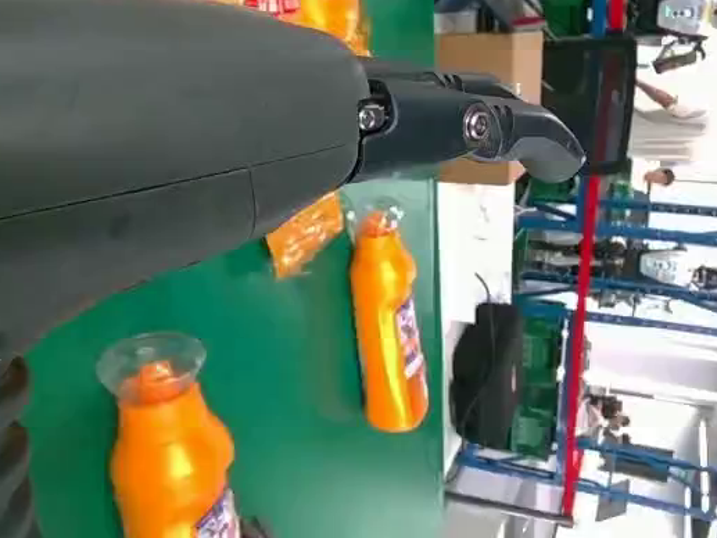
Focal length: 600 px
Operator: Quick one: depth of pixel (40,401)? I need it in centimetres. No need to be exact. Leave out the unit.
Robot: 39
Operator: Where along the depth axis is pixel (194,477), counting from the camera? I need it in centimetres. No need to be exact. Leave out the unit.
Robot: 42
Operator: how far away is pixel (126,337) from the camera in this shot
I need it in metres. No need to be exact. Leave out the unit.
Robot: 0.44
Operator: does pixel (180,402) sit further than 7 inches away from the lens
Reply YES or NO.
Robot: YES
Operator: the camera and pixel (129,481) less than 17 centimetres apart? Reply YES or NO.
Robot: NO
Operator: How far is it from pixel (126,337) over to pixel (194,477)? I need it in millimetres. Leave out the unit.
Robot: 109
